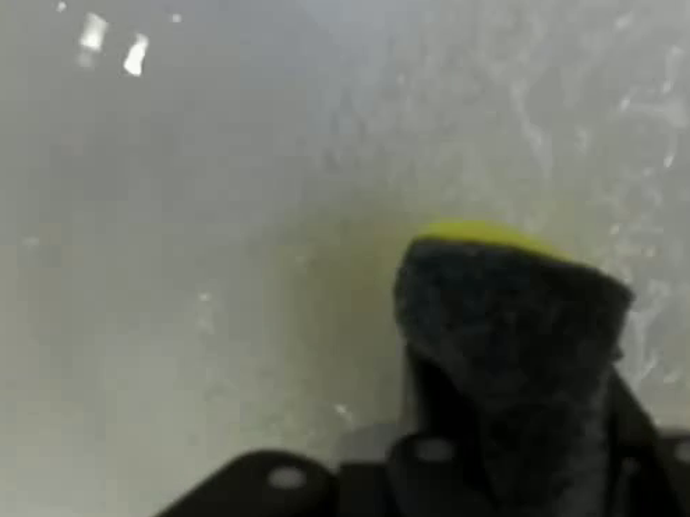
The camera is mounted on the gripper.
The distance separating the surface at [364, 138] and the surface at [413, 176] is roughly 0.010 meters.
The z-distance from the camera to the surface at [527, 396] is 0.139 meters.
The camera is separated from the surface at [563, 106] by 0.173 meters.
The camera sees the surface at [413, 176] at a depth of 0.173 meters.
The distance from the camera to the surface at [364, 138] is 0.171 meters.
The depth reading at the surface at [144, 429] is 0.178 meters.
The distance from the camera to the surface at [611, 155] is 0.175 meters.
